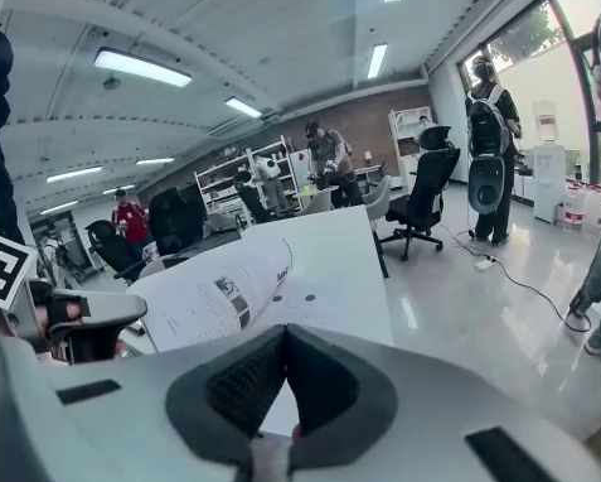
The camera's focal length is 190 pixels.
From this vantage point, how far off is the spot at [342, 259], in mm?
410

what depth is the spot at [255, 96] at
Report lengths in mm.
3037

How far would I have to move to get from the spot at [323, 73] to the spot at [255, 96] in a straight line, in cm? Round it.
141

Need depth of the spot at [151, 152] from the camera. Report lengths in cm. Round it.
361

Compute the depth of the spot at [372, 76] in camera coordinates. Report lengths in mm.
2774

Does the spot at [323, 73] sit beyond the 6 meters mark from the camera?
Nope.

